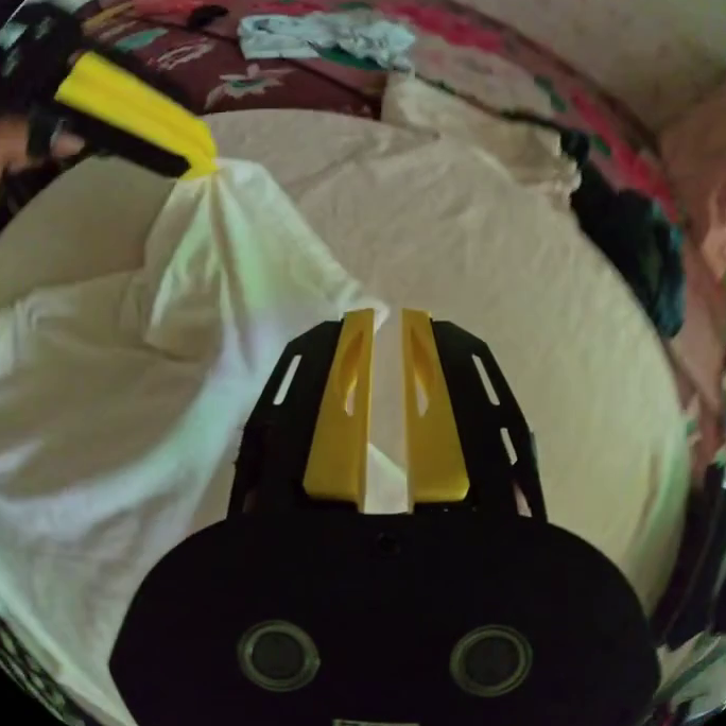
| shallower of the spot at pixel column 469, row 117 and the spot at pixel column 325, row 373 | The spot at pixel column 325, row 373. |
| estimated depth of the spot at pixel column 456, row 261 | 0.270 meters. |
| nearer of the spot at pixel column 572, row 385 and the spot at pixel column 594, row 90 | The spot at pixel column 572, row 385. |
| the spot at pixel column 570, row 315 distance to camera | 0.284 meters. |
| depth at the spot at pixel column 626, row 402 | 0.276 meters. |
